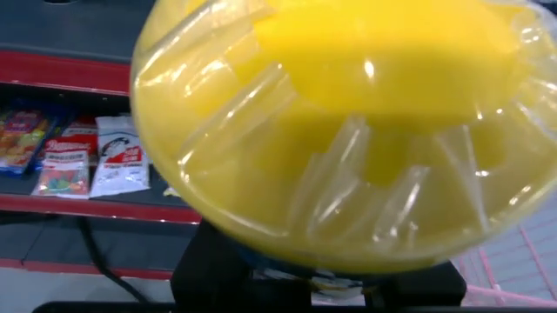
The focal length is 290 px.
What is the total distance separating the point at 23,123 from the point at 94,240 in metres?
0.460

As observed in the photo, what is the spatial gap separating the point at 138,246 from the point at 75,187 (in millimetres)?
403

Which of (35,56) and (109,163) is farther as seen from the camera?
(109,163)

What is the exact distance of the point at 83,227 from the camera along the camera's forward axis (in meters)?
1.026

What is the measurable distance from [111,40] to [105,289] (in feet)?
3.146

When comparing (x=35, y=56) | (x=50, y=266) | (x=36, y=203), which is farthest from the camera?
(x=50, y=266)

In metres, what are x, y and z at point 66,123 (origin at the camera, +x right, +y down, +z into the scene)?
(-0.593, -0.096, 0.800)

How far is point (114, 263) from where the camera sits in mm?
978

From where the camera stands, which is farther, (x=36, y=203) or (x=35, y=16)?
(x=36, y=203)

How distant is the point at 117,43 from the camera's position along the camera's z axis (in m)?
0.388

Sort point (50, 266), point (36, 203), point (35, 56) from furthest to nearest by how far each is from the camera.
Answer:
point (50, 266)
point (36, 203)
point (35, 56)

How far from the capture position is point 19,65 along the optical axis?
0.366 metres

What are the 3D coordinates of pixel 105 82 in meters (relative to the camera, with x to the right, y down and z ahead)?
(-0.226, -0.098, 0.374)

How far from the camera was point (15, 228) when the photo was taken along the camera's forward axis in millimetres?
1010

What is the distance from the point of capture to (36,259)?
96.7cm

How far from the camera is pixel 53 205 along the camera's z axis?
0.693m

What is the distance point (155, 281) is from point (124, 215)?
1.459ft

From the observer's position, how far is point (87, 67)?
367 millimetres

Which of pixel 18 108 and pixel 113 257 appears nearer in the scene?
pixel 18 108

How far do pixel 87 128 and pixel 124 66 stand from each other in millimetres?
542

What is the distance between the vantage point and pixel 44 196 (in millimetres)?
679

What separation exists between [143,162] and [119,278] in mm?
540

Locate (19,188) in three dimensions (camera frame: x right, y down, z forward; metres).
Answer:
(-0.618, 0.073, 0.687)
